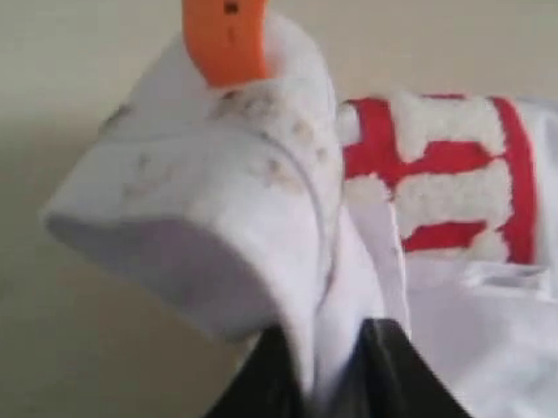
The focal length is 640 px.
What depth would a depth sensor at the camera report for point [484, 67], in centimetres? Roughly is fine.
31 cm.
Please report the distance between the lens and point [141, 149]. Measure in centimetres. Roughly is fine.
11 cm.
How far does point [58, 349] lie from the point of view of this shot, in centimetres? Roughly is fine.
22 cm.
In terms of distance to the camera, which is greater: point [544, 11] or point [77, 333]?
Point [544, 11].
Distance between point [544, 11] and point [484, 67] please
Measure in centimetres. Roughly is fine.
6 cm.
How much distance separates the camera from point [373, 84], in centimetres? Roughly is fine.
29 cm.
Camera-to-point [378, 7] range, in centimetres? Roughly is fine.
30 cm.
